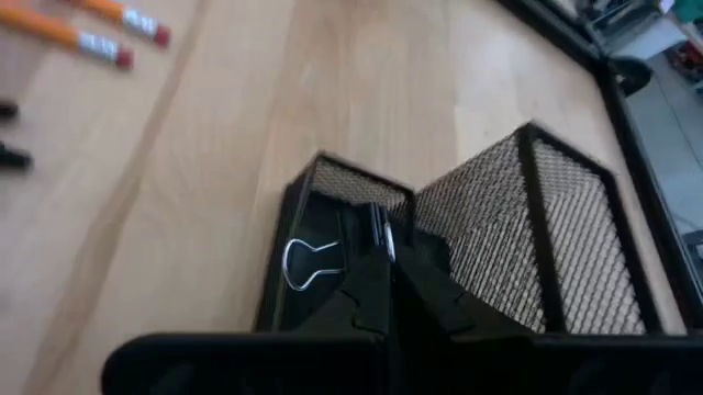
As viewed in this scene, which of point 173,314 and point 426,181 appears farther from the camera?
point 426,181

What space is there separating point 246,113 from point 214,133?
0.83 inches

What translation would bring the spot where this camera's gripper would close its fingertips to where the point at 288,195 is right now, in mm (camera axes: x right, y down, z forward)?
(-41, -20, 58)

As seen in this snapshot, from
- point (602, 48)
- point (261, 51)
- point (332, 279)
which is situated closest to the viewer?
point (332, 279)

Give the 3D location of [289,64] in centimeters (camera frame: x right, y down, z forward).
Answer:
(-3.7, -7.9, 20.8)

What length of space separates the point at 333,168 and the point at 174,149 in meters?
0.070

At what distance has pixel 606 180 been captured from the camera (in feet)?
0.453

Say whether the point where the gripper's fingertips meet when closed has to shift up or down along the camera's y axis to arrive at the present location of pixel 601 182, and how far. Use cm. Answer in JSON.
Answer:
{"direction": "up", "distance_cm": 2.5}

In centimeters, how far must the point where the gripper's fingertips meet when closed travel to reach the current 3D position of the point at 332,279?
5.3

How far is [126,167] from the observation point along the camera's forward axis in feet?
0.465

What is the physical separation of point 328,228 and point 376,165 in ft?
0.214

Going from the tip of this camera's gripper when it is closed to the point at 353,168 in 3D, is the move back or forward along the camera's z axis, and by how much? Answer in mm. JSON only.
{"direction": "forward", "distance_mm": 53}

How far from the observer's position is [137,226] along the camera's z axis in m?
0.136

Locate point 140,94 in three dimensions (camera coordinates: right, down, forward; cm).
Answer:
(-9.4, -4.6, 15.6)

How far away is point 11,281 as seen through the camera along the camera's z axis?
0.112 meters

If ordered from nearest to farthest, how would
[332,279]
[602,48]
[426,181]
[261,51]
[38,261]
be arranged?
1. [38,261]
2. [332,279]
3. [261,51]
4. [426,181]
5. [602,48]

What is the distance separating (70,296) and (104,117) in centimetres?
7.2

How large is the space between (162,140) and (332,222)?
8.3 centimetres

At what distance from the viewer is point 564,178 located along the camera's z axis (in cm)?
13.6

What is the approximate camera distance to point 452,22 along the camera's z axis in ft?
1.103

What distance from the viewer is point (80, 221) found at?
0.127m

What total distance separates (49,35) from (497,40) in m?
0.374

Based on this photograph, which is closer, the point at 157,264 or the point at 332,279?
the point at 157,264

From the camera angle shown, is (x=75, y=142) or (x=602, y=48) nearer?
(x=75, y=142)

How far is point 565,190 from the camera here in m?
0.138

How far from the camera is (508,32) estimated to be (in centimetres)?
39.8

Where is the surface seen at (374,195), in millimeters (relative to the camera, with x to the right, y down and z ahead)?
(10, -2, 173)
